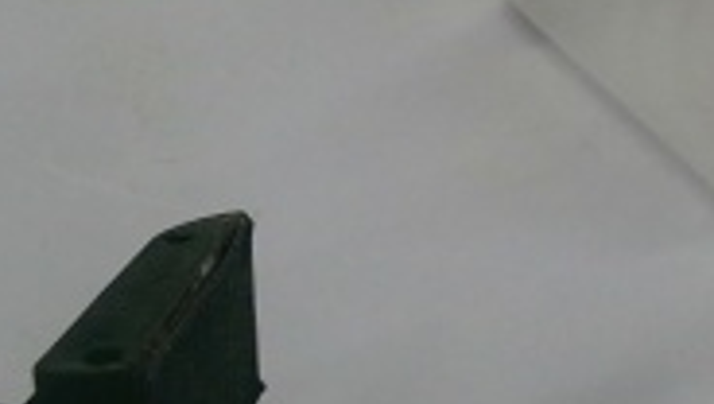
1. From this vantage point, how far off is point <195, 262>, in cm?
8.8 cm.
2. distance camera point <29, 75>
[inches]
10.3 in.
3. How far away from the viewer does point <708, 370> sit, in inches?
7.0 in.
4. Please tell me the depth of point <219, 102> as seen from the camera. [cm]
24.8 cm.
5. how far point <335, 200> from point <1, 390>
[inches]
3.5 in.
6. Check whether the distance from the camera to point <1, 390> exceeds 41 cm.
No.
